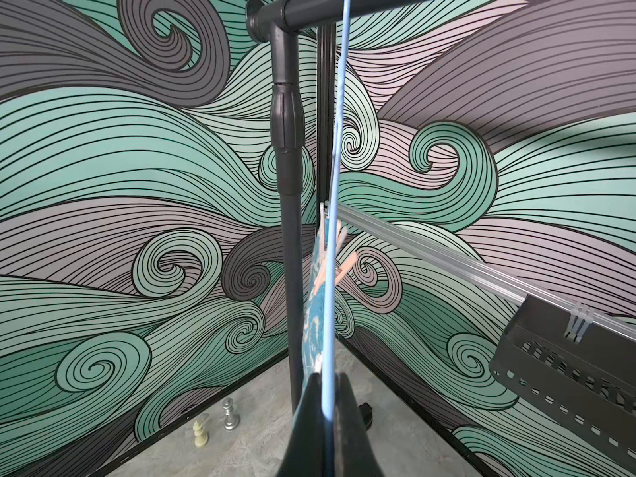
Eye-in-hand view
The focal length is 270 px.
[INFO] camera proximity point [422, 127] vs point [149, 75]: Point [149, 75].
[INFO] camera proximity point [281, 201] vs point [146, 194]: Point [281, 201].
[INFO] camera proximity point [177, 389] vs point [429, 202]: Point [429, 202].
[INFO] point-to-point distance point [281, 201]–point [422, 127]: 13.5 in.
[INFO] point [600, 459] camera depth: 16.2 in.
